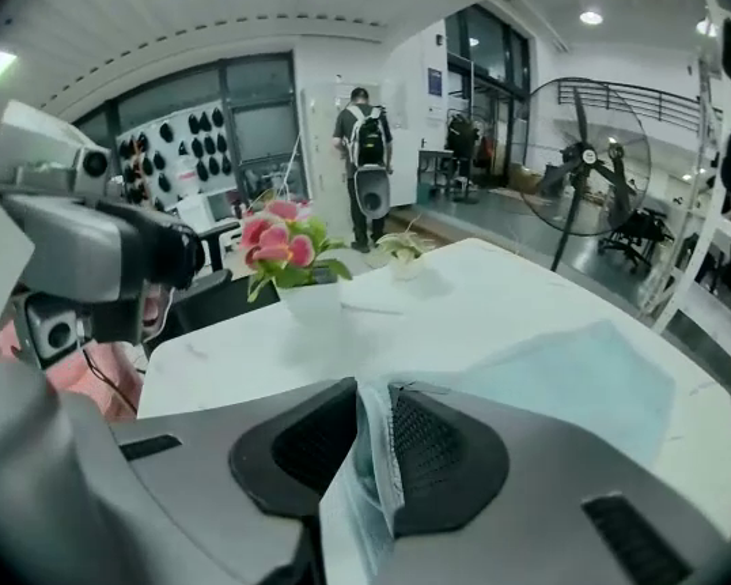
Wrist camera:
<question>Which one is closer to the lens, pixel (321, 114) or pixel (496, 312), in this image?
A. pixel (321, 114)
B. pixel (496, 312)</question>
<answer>B</answer>
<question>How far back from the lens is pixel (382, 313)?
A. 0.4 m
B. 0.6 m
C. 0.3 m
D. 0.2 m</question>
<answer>C</answer>
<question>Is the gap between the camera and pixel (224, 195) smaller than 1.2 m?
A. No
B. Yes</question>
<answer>A</answer>
